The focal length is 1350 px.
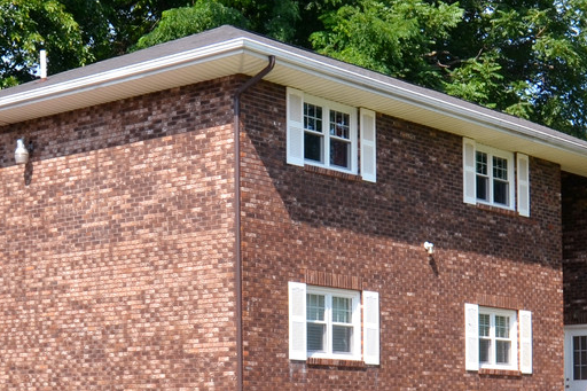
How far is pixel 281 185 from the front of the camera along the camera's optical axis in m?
21.3

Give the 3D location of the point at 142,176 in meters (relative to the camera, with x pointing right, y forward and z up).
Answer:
(-2.43, 21.73, 0.31)

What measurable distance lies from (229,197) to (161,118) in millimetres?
2104

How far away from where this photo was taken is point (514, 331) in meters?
26.3

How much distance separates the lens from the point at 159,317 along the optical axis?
21.2 meters

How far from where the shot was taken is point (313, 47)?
127 ft

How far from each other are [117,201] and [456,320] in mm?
6789

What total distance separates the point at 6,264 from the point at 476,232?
867 centimetres

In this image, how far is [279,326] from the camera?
20.9 m

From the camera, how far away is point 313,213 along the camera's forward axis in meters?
21.8

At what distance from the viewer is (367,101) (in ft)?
74.0

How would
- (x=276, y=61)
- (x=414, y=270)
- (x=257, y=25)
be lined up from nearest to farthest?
(x=276, y=61) → (x=414, y=270) → (x=257, y=25)

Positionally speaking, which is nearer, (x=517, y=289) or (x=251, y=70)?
(x=251, y=70)

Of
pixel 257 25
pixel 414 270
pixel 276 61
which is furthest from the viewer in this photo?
pixel 257 25

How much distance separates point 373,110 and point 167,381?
19.3 ft

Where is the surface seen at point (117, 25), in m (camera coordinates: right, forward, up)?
(-5.56, 42.64, 5.36)

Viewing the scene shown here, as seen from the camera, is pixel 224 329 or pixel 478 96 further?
pixel 478 96

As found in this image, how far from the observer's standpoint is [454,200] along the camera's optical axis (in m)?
24.8

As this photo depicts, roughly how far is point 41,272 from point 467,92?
65.2ft

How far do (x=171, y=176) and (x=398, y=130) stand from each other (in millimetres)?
4587

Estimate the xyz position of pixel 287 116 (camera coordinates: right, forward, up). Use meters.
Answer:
(-0.10, 21.45, 1.26)

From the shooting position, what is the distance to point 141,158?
21795 millimetres
